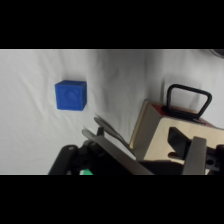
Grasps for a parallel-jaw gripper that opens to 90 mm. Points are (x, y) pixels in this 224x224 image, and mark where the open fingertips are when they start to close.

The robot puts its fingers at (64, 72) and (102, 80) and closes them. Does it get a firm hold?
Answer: No

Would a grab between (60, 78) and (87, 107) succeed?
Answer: Yes

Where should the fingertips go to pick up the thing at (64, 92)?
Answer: [[55, 95], [91, 94]]

